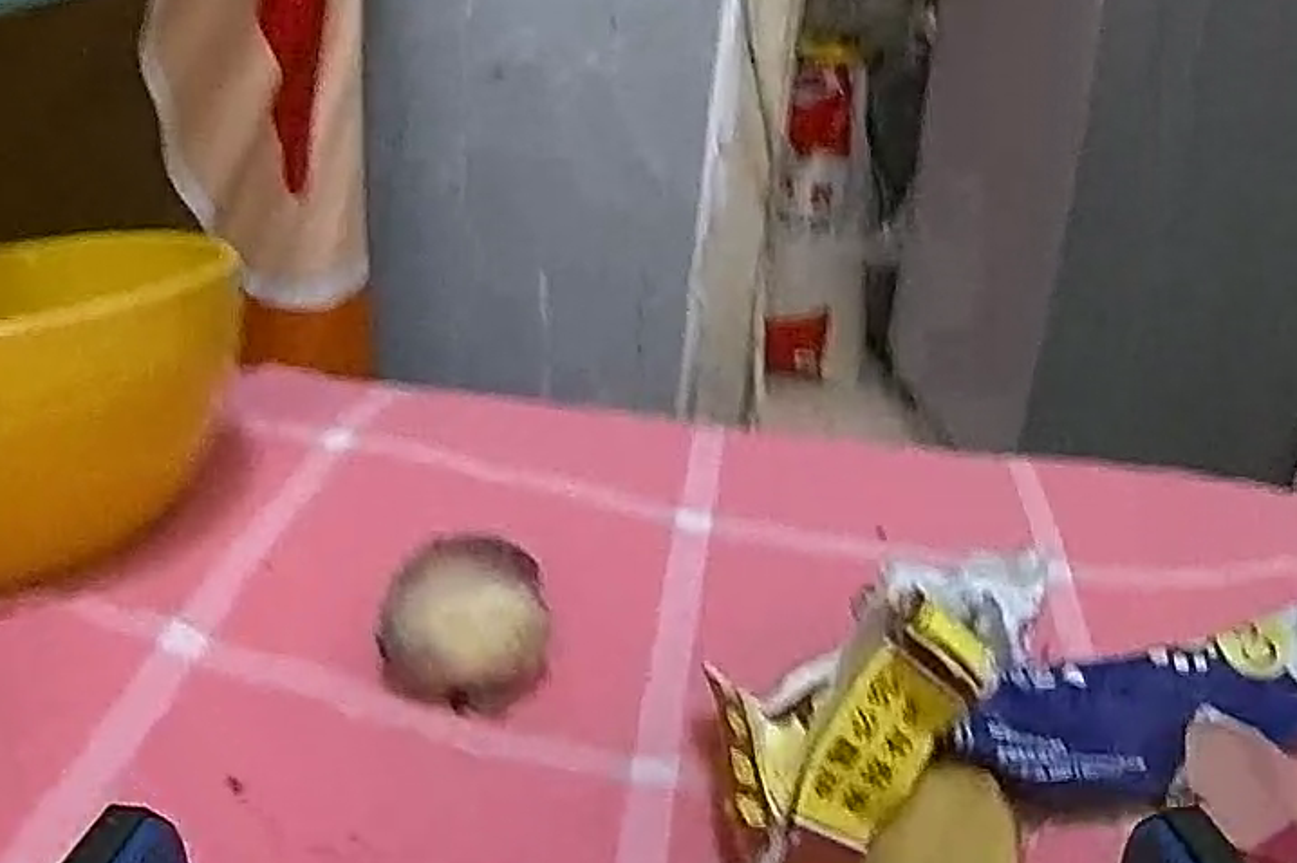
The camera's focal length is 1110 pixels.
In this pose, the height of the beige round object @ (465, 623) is 0.9 inches.
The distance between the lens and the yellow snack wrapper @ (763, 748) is 8.3 inches.
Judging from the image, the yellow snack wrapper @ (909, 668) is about 1.8 inches long.
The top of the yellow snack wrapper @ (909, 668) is 1.9 inches above the table.
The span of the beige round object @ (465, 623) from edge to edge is 1.5 inches.
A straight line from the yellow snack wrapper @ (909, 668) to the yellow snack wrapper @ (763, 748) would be 1.4 inches long.
